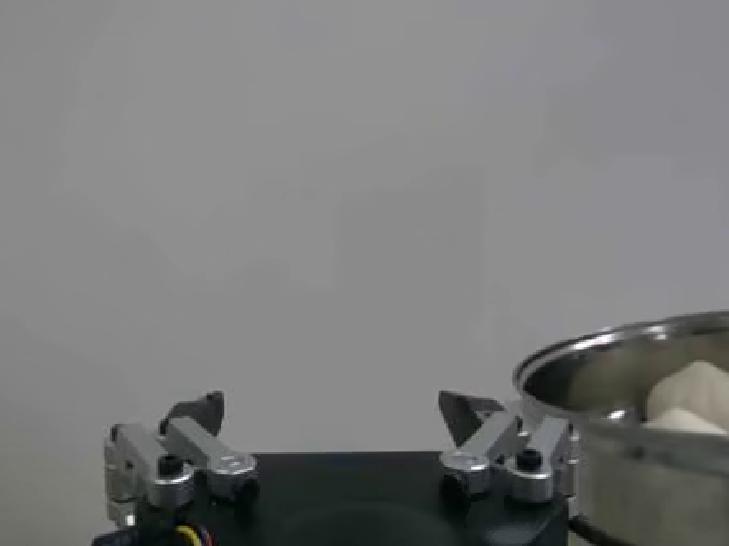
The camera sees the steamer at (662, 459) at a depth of 25.7 centimeters.
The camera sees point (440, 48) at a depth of 62.9 centimeters.
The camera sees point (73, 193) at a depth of 61.3 centimeters.
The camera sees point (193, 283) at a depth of 62.6 centimeters.
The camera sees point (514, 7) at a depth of 63.1 centimeters.
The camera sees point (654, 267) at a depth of 65.6 centimeters.
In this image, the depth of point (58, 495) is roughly 63.1 centimeters.
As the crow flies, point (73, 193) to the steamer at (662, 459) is 62.4 centimeters.
